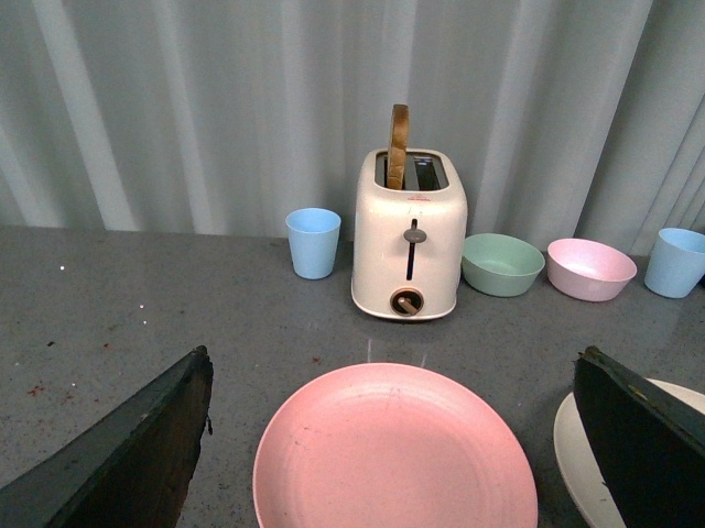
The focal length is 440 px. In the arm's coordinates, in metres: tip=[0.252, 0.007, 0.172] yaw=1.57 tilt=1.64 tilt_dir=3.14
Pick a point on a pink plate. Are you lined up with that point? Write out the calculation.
Pink plate: at (396, 451)
Spot straight below the gripper: below the picture
Offset right in the picture ~ 0.040 m
Offset up in the picture ~ 0.206 m
Picture right, in the arm's axes = (cos(yaw), sin(yaw)) = (cos(1.57), sin(1.57)) = (0.001, 1.000)
Picture up, in the arm's axes = (-sin(yaw), cos(yaw)) = (-1.000, 0.001)
Move = offset right * picture right + offset up * picture up = 0.040 * (0.001, 1.000) + 0.206 * (-1.000, 0.001) = (-0.206, 0.040) m
Target = tip + move = (0.252, 0.007) + (-0.206, 0.040) = (0.046, 0.047) m
Distance to move = sqrt((-0.206)**2 + 0.040**2) = 0.210 m
Lined up (within 0.02 m)? 0.210 >= 0.02, so no
